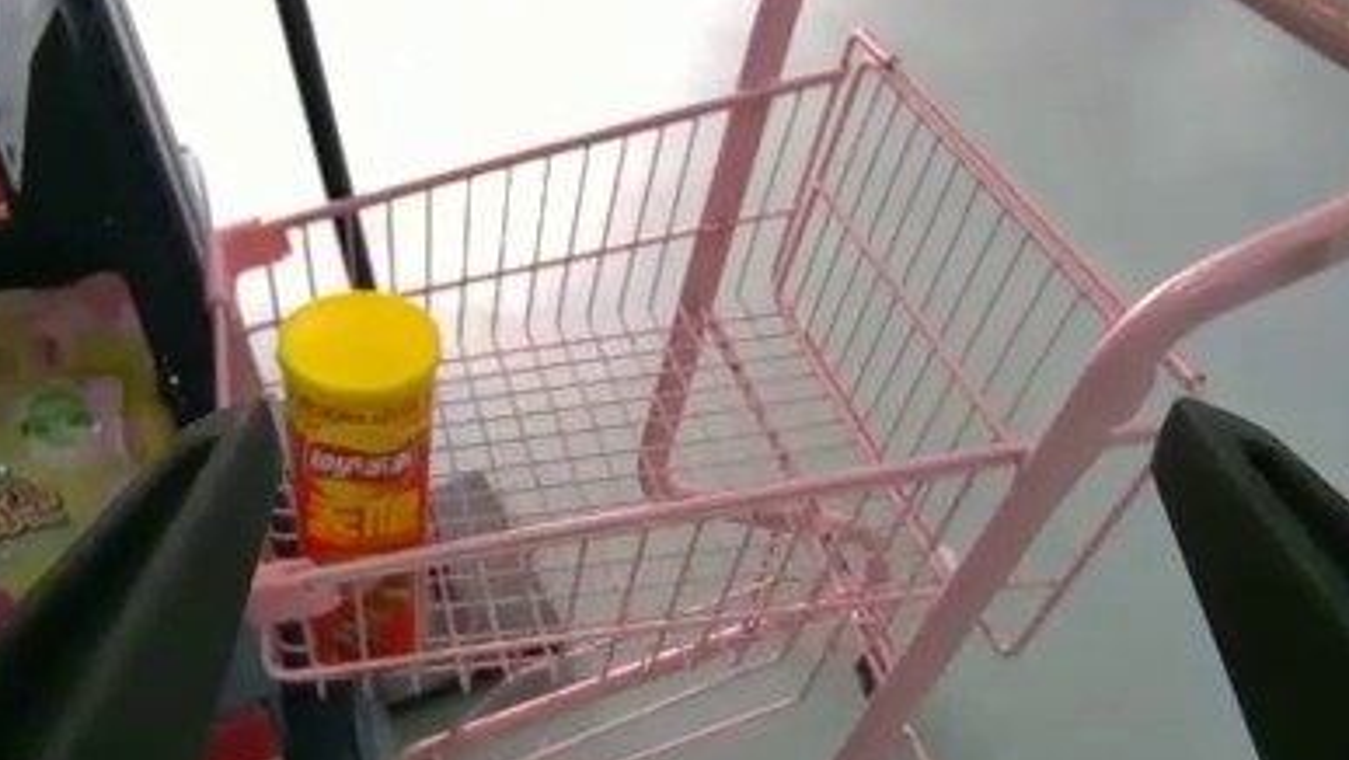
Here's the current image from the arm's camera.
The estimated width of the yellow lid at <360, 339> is sixty-seven millimetres.
